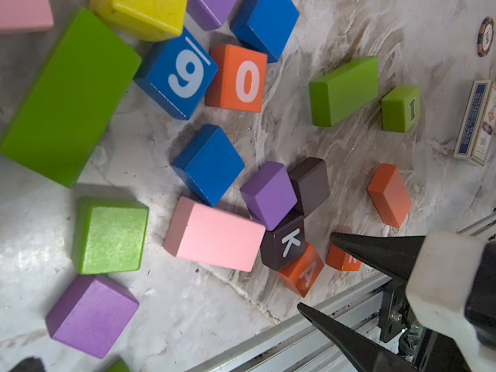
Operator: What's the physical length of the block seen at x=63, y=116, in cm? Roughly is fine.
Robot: Approximately 6 cm.
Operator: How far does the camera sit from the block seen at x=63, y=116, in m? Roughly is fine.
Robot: Around 0.13 m.
